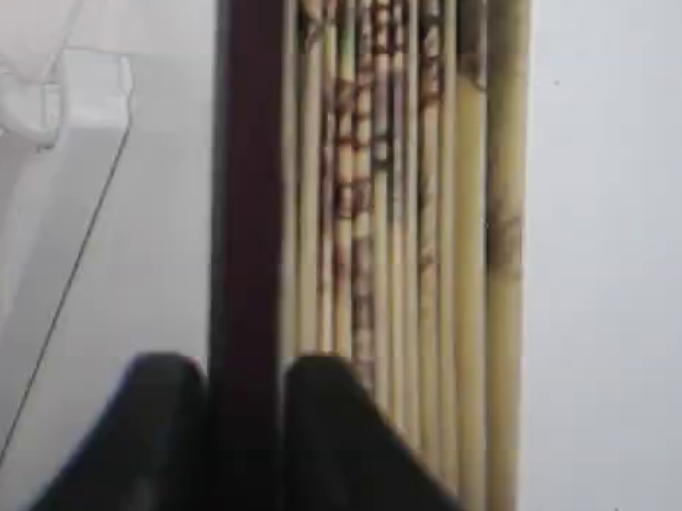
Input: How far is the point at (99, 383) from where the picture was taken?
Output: about 69.8 cm
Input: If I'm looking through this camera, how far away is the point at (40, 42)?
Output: about 85.9 cm
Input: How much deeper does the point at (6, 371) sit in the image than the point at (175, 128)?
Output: about 21.4 cm
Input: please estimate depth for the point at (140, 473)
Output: about 9.3 cm
